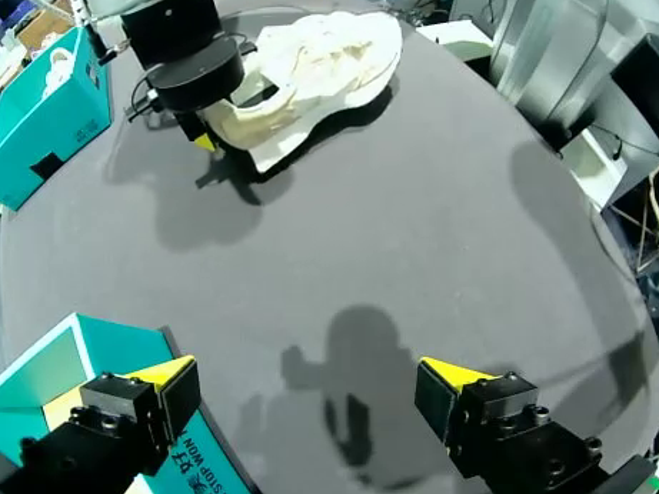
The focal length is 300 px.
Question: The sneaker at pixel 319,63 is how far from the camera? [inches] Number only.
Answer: 11.8

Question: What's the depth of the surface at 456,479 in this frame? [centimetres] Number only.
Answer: 23.9

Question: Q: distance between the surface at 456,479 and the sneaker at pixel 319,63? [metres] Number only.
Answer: 0.493

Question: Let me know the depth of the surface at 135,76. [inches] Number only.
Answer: 18.2

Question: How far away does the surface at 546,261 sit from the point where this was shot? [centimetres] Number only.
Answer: 31.9

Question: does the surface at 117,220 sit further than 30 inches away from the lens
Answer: No

